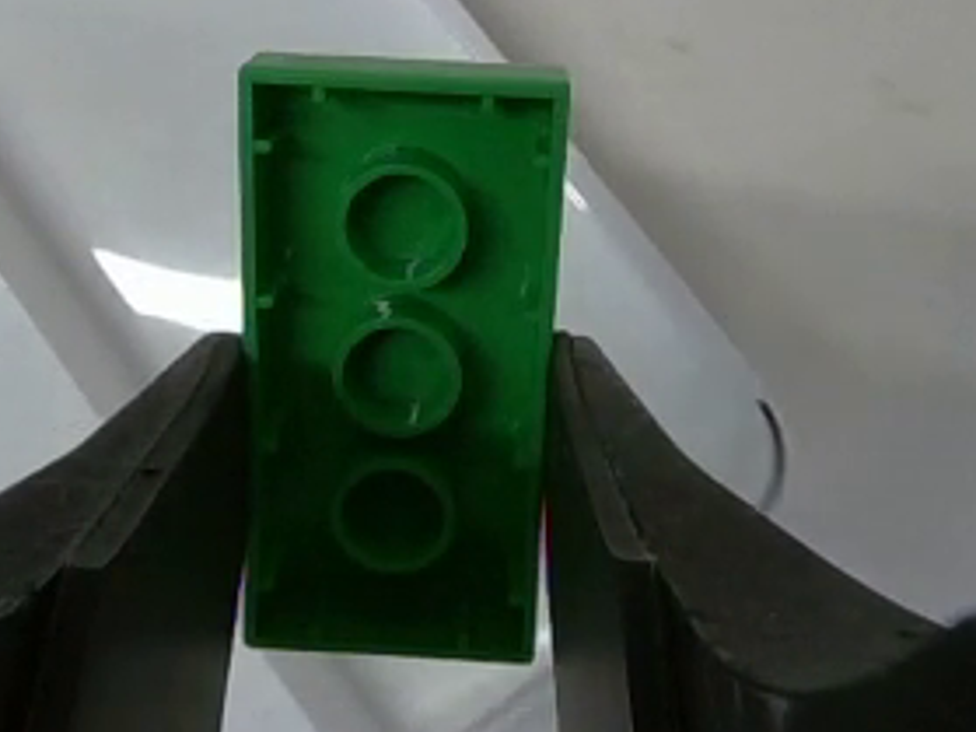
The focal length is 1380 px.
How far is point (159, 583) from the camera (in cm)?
9.5
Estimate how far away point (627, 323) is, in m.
0.28
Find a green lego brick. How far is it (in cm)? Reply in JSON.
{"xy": [400, 183], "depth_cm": 13.7}
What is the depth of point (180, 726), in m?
0.10
